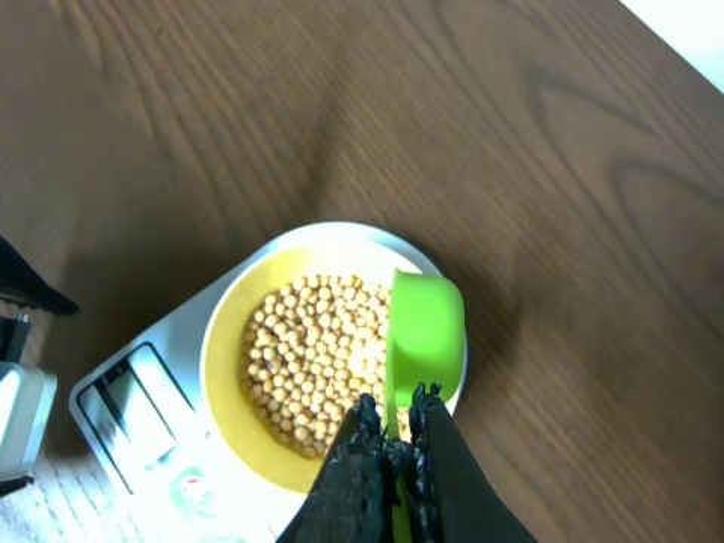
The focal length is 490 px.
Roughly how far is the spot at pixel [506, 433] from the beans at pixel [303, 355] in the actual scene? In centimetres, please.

13.5

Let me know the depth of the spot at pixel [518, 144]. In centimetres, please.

34.4

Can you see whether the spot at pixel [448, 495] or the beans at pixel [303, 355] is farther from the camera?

beans at pixel [303, 355]

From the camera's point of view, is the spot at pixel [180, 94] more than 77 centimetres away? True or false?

false

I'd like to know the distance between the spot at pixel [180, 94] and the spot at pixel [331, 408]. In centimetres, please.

25.5

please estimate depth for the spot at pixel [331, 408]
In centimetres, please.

25.4

